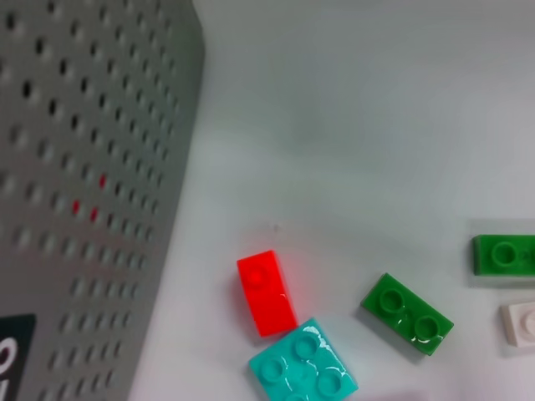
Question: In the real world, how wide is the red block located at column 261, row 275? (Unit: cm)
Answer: About 1.5 cm.

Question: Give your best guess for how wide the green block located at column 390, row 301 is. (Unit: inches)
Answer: About 0.6 in.

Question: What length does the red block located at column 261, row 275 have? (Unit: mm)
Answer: About 31 mm.

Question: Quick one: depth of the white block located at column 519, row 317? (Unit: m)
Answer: About 0.190 m.

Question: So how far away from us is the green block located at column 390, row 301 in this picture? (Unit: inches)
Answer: About 7.7 in.

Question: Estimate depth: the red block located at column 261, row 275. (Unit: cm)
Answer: About 19.7 cm.

